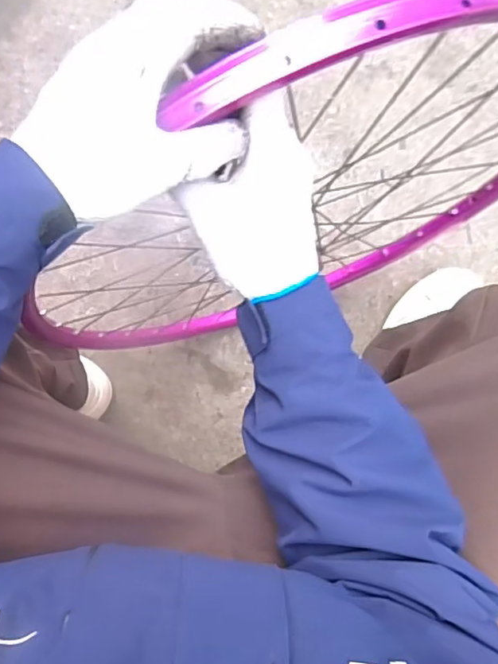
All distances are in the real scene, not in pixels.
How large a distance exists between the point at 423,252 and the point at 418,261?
0.051 ft

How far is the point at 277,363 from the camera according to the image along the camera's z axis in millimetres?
399

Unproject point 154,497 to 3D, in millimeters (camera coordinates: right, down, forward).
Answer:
(-76, 133, 420)

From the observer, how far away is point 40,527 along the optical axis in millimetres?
387

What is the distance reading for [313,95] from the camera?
0.941 meters

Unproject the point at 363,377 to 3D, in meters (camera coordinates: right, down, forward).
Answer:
(0.073, 0.035, 0.398)

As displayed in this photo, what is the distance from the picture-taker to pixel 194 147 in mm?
342

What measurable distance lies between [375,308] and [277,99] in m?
0.577

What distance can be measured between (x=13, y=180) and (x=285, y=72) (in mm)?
168

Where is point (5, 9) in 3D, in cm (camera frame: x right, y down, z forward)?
(-39.3, -49.8, 90.7)

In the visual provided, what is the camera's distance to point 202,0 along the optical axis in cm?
34.4

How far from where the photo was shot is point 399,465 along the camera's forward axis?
0.384 metres

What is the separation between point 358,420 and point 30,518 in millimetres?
247

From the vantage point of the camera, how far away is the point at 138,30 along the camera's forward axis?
1.105 ft

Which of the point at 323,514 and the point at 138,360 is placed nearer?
the point at 323,514

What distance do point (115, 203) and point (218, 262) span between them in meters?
0.087

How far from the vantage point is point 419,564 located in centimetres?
35.8

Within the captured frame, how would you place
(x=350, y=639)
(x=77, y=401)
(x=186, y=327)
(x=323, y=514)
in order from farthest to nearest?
(x=186, y=327) > (x=77, y=401) > (x=323, y=514) > (x=350, y=639)

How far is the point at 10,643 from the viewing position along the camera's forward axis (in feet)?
0.722

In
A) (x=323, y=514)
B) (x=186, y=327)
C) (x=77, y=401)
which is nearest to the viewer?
(x=323, y=514)

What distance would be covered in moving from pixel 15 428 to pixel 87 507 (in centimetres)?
8.2

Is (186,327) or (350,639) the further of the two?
(186,327)
